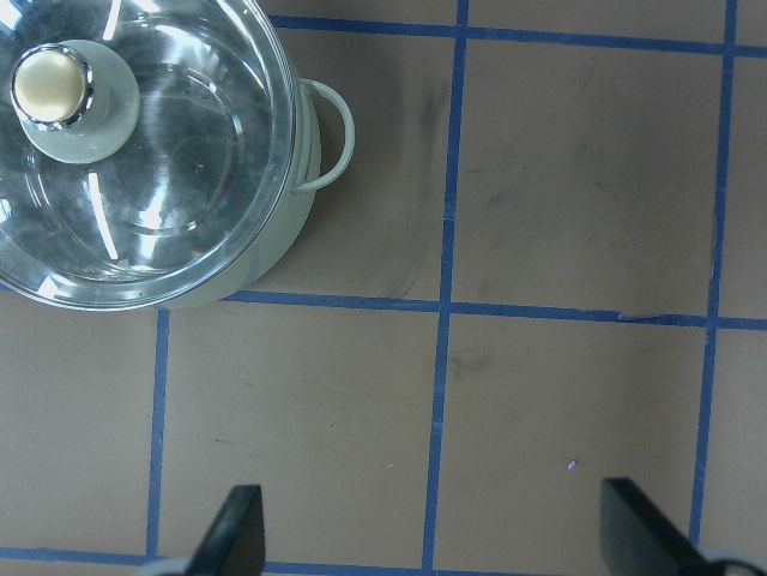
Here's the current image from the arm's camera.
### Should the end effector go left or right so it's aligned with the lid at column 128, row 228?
Easy: left.

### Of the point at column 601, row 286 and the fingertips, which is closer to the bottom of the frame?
The fingertips are nearer the bottom of the frame than the point at column 601, row 286.

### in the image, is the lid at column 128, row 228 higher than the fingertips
Yes.

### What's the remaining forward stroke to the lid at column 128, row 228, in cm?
Looks like 23.0cm.

